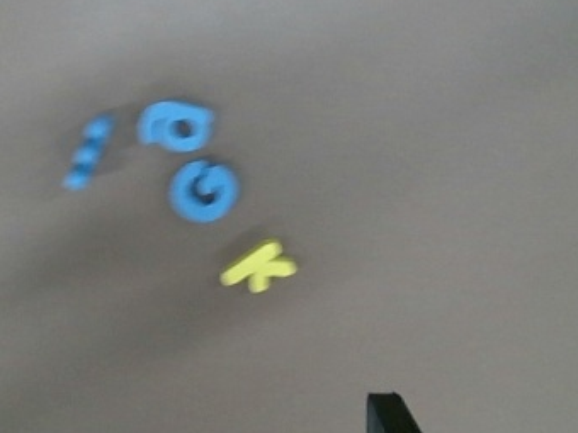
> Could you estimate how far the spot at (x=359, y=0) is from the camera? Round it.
approximately 33 centimeters
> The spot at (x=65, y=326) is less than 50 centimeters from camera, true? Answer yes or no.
yes
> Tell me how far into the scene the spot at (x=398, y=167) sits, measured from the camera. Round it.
approximately 36 centimeters
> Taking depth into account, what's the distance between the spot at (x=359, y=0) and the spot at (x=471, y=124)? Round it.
approximately 9 centimeters
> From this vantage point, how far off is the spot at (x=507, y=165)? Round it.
approximately 37 centimeters
